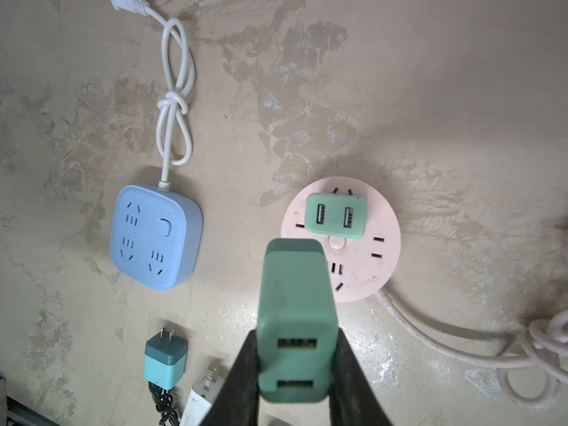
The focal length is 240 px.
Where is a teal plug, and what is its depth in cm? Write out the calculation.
Location: (296, 311)
Opposite edges: (257, 320), (337, 320)
Span in the image = 337 - 257 = 80 px
Actual span: about 2.6 cm
Distance = focal length * actual span / span in the image = 240 * 2.6 / 80 = 7.8 cm
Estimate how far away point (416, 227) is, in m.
0.21
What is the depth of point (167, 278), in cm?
25.7
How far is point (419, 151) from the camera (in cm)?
20.7
